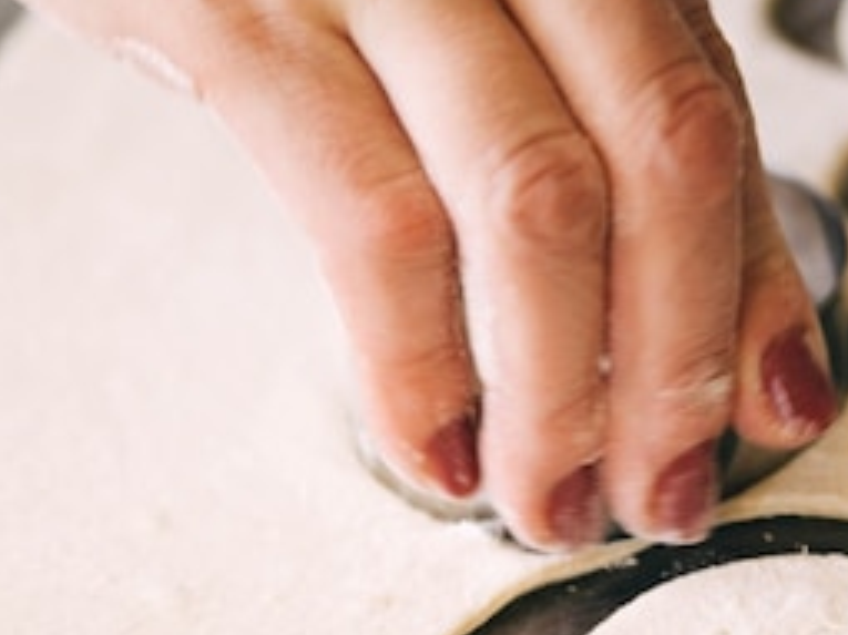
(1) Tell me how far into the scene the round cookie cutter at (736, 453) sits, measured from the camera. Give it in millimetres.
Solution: 439
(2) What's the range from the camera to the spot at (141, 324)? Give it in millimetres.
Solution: 485
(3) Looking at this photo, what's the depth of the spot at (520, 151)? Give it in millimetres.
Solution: 379
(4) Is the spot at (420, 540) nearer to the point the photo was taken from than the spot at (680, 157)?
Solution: No.
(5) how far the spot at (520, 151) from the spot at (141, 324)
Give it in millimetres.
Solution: 123
